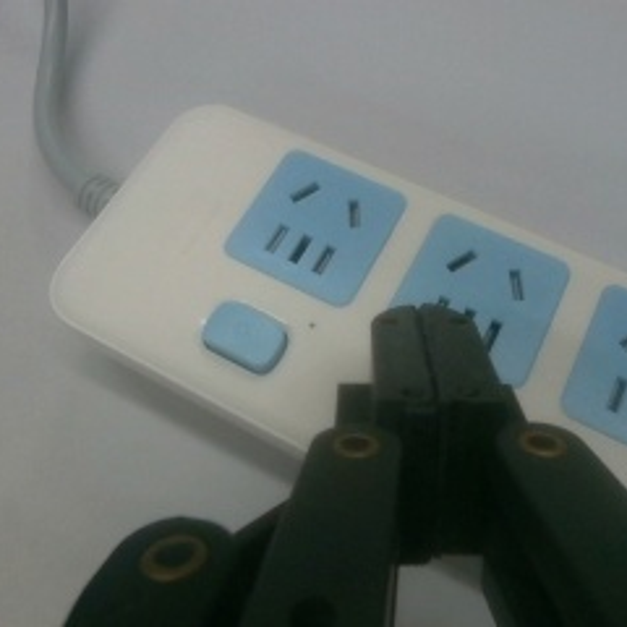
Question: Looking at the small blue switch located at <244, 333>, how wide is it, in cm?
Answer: 1.2 centimetres.

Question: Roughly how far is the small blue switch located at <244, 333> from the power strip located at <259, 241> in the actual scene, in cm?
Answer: 2.3 centimetres.

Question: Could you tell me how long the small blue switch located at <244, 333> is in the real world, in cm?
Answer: 1.8 centimetres.

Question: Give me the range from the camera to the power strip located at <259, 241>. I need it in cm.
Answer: 13.4 centimetres.

